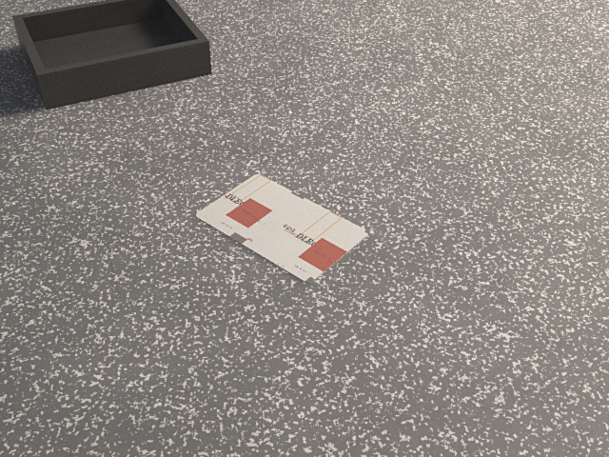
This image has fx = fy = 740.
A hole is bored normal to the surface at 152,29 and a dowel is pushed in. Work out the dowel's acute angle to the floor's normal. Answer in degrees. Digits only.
0
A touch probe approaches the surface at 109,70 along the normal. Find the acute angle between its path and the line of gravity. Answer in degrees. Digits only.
90
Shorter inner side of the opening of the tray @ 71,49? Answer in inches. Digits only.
3.4
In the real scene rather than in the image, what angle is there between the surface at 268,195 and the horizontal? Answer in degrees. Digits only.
0
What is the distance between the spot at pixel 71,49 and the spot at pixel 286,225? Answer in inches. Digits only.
10.2
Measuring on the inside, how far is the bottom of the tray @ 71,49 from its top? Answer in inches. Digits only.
0.8
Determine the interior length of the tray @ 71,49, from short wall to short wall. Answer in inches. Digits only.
4.3
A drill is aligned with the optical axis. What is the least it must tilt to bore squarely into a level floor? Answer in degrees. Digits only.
50
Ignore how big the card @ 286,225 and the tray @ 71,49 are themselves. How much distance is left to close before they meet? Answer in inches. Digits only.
5.1
